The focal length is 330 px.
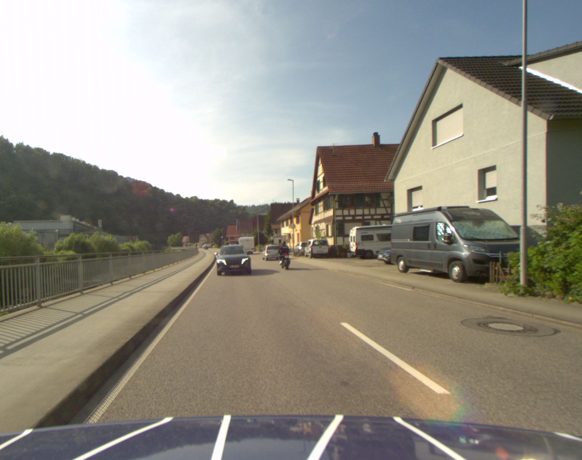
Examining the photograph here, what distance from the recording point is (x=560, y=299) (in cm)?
816

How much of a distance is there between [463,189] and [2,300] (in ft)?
52.9

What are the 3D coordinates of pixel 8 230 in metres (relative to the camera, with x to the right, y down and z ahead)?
(-44.99, -0.14, 45.29)

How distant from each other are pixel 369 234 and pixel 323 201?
7957 millimetres

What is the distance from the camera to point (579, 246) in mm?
7919

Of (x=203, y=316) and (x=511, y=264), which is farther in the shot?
(x=511, y=264)

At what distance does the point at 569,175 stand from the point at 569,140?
1066 millimetres

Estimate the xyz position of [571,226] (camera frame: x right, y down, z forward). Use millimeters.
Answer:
(5542, -17, 8004)

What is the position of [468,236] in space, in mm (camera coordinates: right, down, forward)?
(5308, 255, 11534)

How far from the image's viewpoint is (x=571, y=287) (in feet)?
26.2

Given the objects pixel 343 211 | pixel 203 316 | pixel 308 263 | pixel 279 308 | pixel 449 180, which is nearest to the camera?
pixel 203 316

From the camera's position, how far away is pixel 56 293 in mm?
7491

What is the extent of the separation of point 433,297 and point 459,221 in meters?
3.38

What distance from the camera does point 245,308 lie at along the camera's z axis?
864 centimetres

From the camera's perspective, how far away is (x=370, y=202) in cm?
3195

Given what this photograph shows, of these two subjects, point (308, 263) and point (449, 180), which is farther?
point (308, 263)

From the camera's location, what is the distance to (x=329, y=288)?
493 inches

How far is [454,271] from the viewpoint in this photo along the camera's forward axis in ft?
38.0

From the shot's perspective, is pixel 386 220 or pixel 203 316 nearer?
pixel 203 316

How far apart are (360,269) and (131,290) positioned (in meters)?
12.3

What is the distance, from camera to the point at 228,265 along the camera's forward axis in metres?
18.1

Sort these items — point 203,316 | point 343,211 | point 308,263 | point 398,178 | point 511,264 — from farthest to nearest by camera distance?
point 343,211 > point 308,263 > point 398,178 > point 511,264 > point 203,316

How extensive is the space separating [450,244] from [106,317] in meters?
10.4
